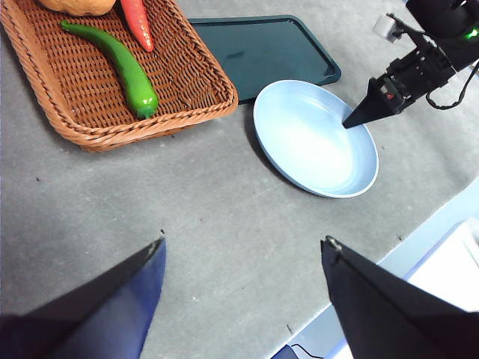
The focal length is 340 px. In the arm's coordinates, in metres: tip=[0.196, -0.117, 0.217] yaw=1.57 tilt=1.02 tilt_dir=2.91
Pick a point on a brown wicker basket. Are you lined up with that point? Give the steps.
Brown wicker basket: at (73, 81)
Spot straight below the gripper: (159, 354)
Offset right in the image ≈ -0.131 m
Offset up in the image ≈ 0.258 m
Image right, in the arm's axes = (cos(yaw), sin(yaw)) = (cos(1.57), sin(1.57)) = (0.001, 1.000)
Image up, in the arm's axes = (-sin(yaw), cos(yaw)) = (-1.000, 0.001)
Move = offset right × image right + offset up × image up = -0.131 × (0.001, 1.000) + 0.258 × (-1.000, 0.001) = (-0.258, -0.131) m
New position = tip + move = (0.196, -0.117) + (-0.258, -0.131) = (-0.062, -0.248) m
Distance to move = √((-0.258)² + (-0.131)²) = 0.289 m
Lined up (within 0.02 m)? 0.289 ≥ 0.02, so no
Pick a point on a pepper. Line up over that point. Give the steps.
Pepper: at (142, 100)
Spot straight below the gripper: (159, 354)
Offset right in the image ≈ -0.057 m
Offset up in the image ≈ 0.231 m
Image right, in the arm's axes = (cos(yaw), sin(yaw)) = (cos(1.57), sin(1.57)) = (0.001, 1.000)
Image up, in the arm's axes = (-sin(yaw), cos(yaw)) = (-1.000, 0.001)
Move = offset right × image right + offset up × image up = -0.057 × (0.001, 1.000) + 0.231 × (-1.000, 0.001) = (-0.231, -0.057) m
New position = tip + move = (0.196, -0.117) + (-0.231, -0.057) = (-0.035, -0.174) m
Distance to move = √((-0.231)² + (-0.057)²) = 0.238 m
Lined up before the move (within 0.02 m)? 0.238 ≥ 0.02, so no
